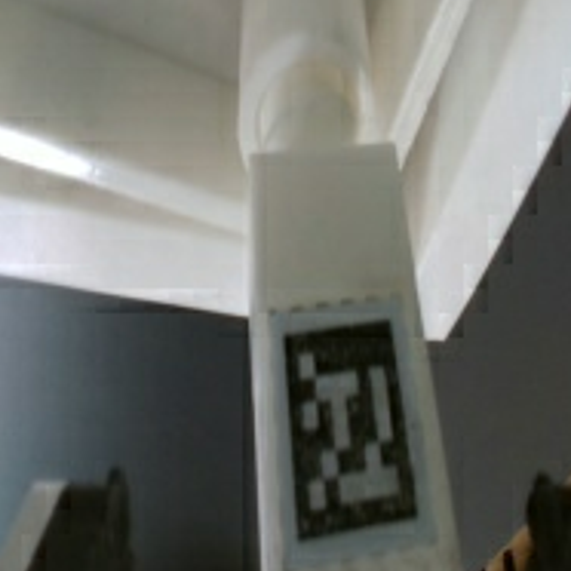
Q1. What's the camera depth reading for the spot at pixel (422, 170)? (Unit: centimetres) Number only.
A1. 12.7

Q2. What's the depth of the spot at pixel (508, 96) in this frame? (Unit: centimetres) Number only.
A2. 11.0

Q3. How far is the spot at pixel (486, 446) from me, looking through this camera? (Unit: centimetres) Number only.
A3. 26.4

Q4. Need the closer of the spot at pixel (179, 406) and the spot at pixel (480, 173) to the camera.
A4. spot at pixel (480, 173)

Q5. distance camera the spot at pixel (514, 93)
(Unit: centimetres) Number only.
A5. 11.0

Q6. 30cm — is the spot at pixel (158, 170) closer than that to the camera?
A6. Yep.

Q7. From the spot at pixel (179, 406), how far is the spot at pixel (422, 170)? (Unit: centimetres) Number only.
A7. 14.7

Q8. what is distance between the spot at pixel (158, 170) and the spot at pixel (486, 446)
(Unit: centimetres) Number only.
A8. 21.2

